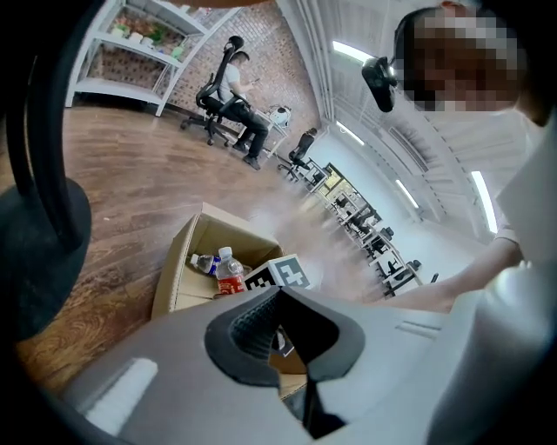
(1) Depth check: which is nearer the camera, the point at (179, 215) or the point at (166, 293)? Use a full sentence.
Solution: Out of the point at (179, 215) and the point at (166, 293), closest to the camera is the point at (166, 293).
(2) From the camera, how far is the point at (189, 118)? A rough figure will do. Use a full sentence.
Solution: The camera's distance to the point at (189, 118) comes out to 126cm.
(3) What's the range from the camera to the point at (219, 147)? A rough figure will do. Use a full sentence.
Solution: Seen from the camera, the point at (219, 147) lies at a depth of 142cm.
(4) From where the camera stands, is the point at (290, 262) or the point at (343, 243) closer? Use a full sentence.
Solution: In the comparison between the point at (290, 262) and the point at (343, 243), the closer to the camera is the point at (290, 262).
